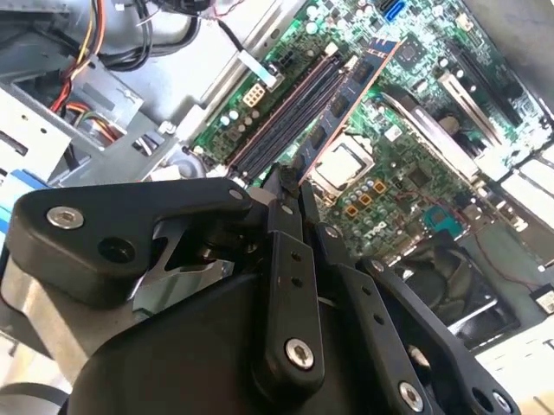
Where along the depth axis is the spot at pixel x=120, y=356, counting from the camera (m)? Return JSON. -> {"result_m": 0.054}
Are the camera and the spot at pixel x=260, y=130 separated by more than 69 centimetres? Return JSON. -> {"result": false}
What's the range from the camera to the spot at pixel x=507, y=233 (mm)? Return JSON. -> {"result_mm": 291}
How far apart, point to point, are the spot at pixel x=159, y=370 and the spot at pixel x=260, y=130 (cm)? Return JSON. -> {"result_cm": 26.5}
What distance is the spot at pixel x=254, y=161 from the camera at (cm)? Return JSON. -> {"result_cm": 32.8}
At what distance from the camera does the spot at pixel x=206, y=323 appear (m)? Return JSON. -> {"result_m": 0.068}
